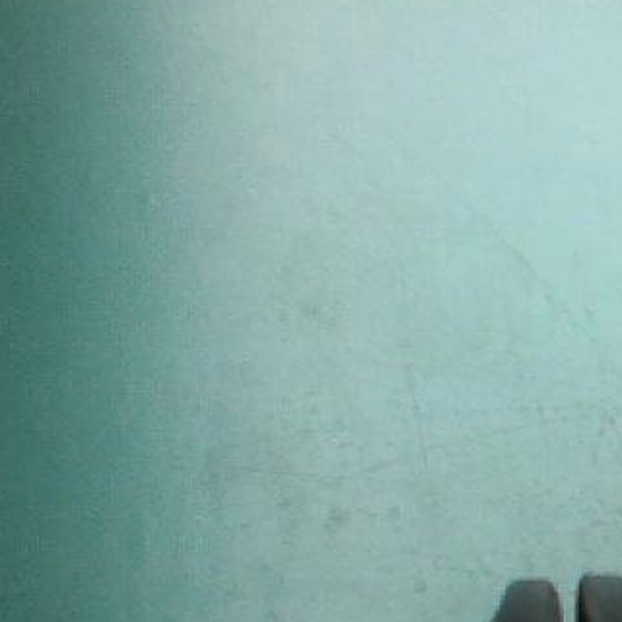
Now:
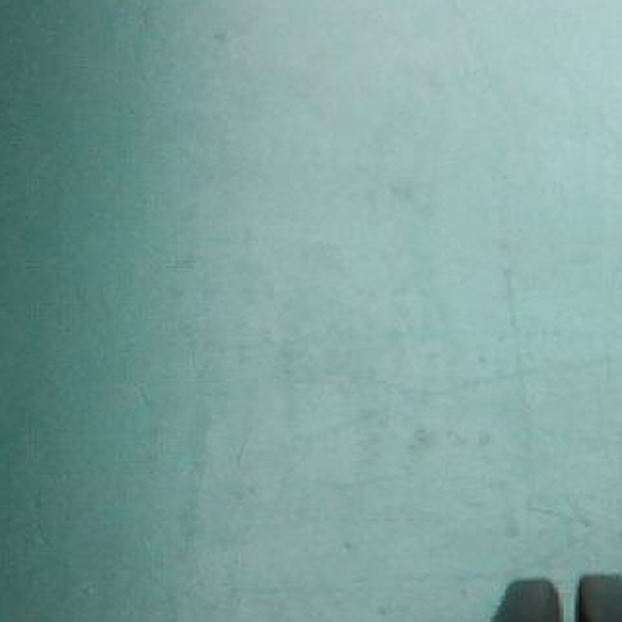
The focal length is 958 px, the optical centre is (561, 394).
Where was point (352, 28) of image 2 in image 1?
[260, 177]
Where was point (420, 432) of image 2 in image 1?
[334, 512]
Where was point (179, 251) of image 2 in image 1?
[115, 383]
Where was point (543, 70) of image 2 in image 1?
[433, 190]
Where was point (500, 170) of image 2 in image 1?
[398, 279]
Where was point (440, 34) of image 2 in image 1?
[338, 171]
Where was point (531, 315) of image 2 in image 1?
[431, 400]
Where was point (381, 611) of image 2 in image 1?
out of view
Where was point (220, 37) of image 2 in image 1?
[144, 201]
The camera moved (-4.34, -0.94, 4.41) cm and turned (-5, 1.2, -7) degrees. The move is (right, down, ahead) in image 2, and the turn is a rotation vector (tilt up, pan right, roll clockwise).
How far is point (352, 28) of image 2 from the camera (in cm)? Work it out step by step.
Match in image 1: (260, 177)
Lens distortion: small
With the camera's turn undone = (260, 177) rotated by (5, -1.2, 7) degrees = (265, 48)
Disparity in x = 265 - 352 = -87 px
Pixels from centre = 265 - 561 = -296 px
Depth = (focal length * move right - pixels from centre * move ahead) / disparity = (958 * (-4.34) - (-296) * 4.41) / (-87) = (-4157.72 - (-1305.36)) / (-87) = -2852.36 / (-87) = 32.8 cm
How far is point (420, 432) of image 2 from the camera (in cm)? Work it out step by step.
Match in image 1: (334, 512)
Lens distortion: small
With the camera's turn undone = (334, 512) rotated by (5, -1.2, 7) degrees = (306, 399)
Disparity in x = 306 - 420 = -114 px
Pixels from centre = 306 - 561 = -255 px
Depth = (focal length * move right - pixels from centre * move ahead) / disparity = (958 * (-4.34) - (-255) * 4.41) / (-114) = (-4157.72 - (-1124.55)) / (-114) = -3033.17 / (-114) = 26.6 cm
